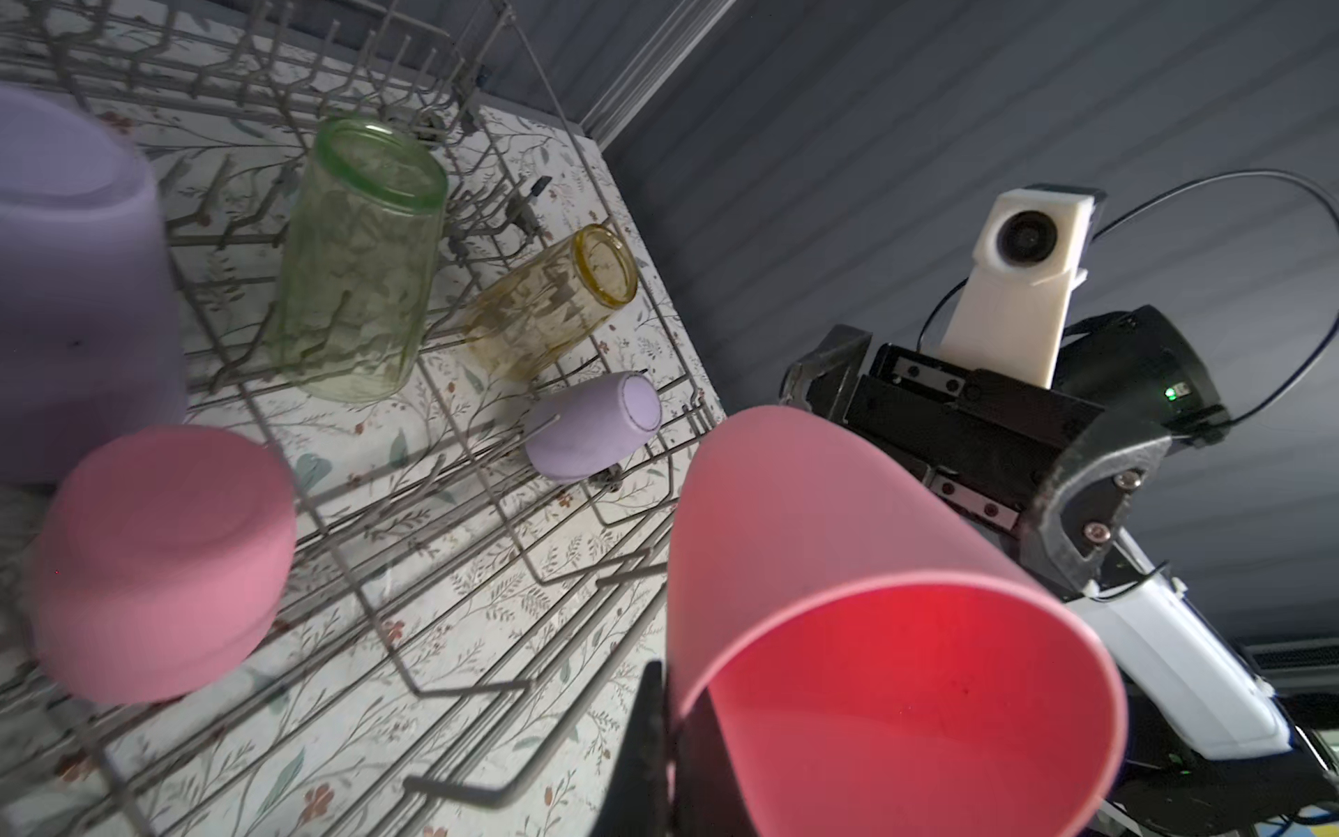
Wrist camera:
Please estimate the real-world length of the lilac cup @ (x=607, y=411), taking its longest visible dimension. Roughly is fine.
Around 119 millimetres, longest side.
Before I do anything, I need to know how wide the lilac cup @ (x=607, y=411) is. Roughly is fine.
Somewhere near 66 millimetres.
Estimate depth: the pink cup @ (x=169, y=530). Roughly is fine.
Roughly 158 millimetres.
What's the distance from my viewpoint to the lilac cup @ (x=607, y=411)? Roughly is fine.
About 355 millimetres.
